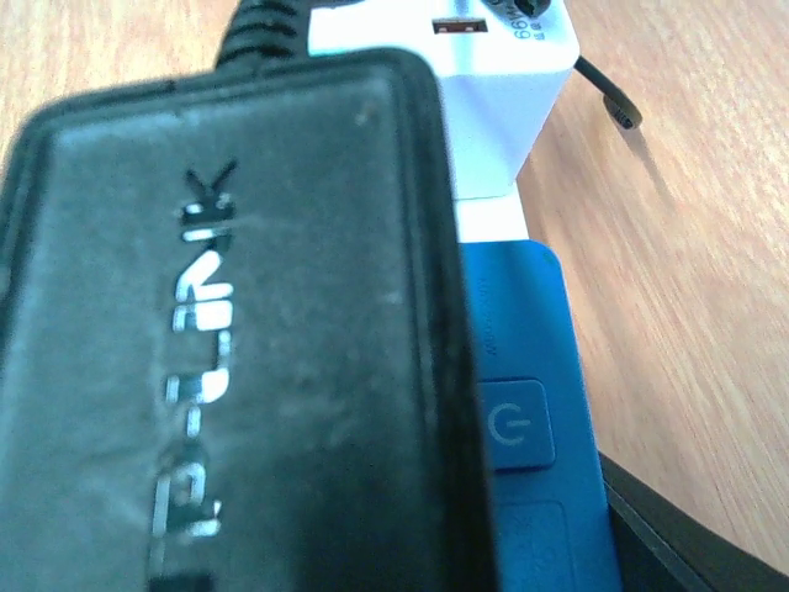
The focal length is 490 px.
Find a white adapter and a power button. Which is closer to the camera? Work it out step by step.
White adapter: at (494, 86), depth ≈ 10.6 cm
Power button: at (519, 419), depth ≈ 6.7 cm
Depths: 6.7 < 10.6
Closer to the camera: power button
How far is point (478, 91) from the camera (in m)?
0.11
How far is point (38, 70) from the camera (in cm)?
20.8
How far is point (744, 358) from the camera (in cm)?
16.3
